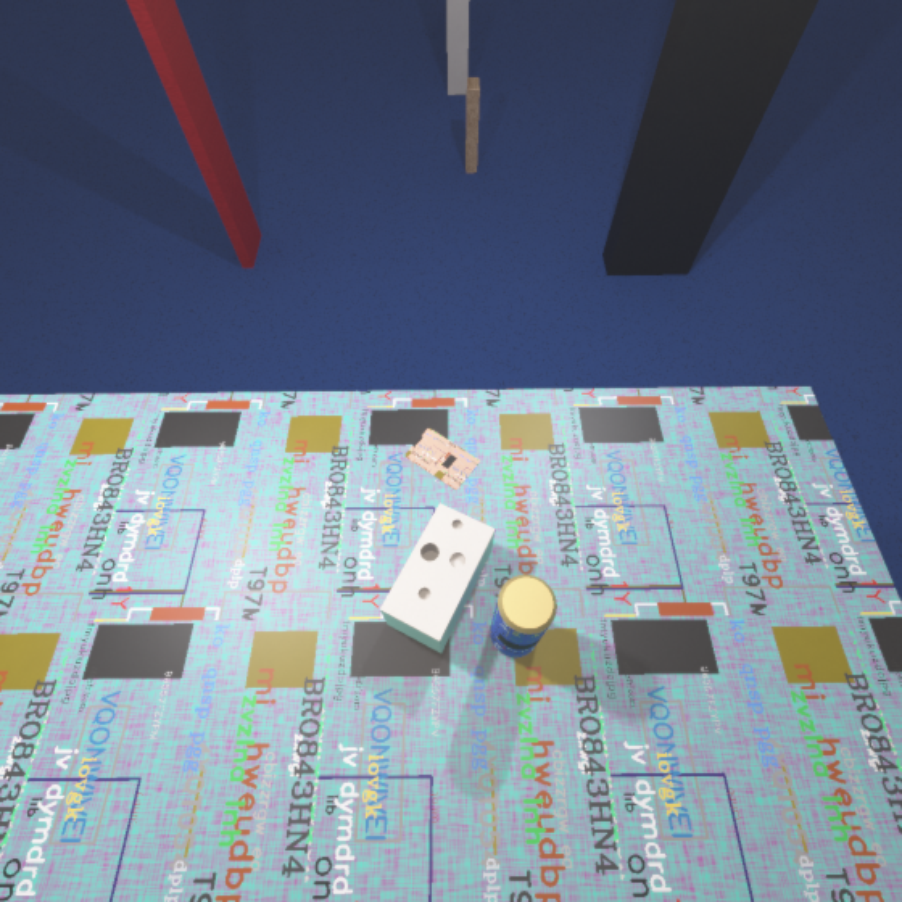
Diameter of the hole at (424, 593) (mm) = 13
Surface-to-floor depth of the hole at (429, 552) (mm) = 26
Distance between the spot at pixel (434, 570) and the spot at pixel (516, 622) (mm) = 119
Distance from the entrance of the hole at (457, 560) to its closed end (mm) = 7
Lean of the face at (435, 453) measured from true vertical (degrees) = 90
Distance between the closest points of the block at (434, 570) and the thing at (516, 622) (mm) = 35
